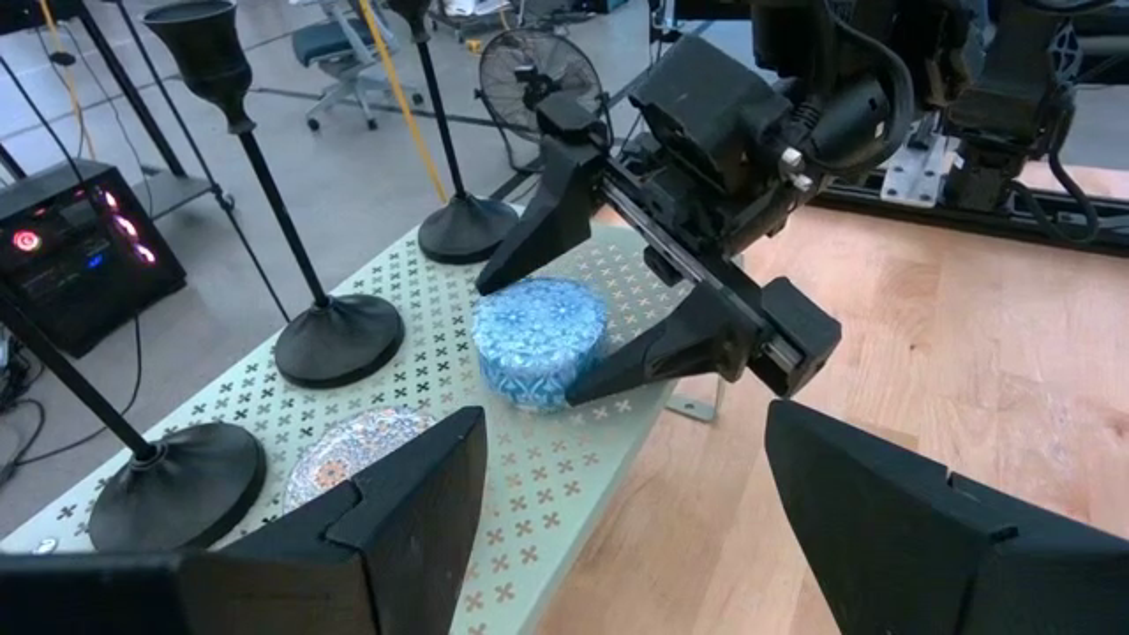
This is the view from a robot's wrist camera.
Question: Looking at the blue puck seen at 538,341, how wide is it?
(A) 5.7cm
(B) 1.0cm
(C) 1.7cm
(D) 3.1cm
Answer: (A)

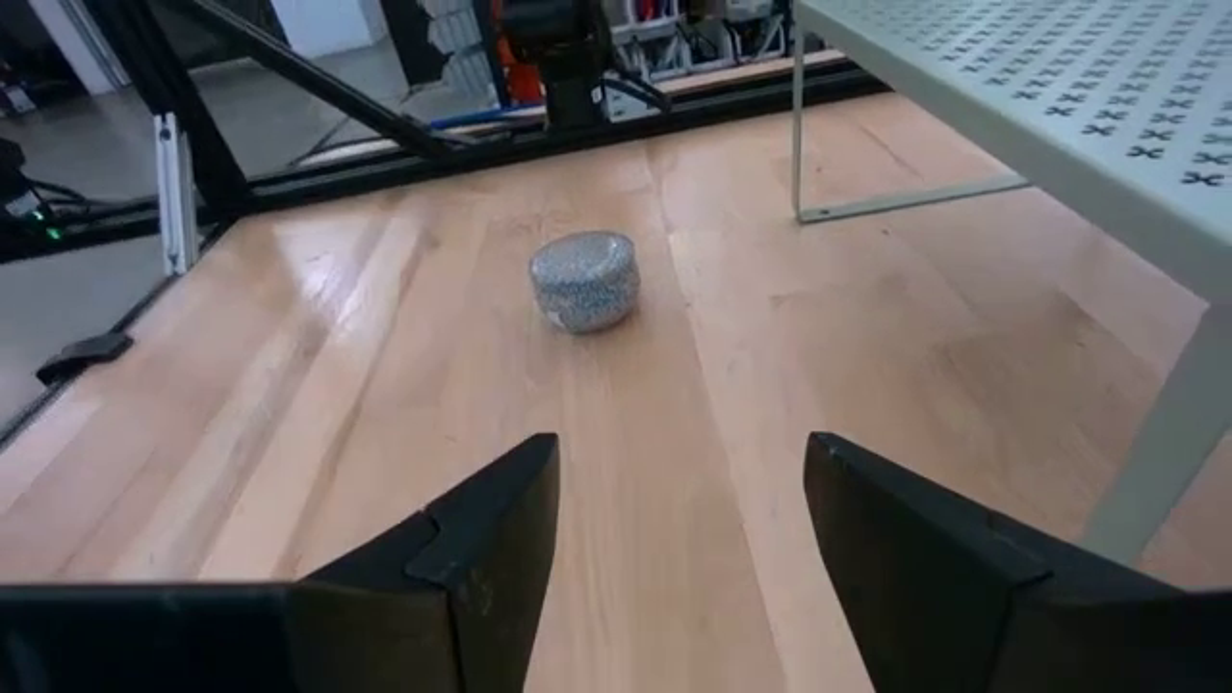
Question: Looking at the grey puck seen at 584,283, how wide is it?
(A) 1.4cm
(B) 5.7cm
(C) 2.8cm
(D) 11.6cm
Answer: (B)

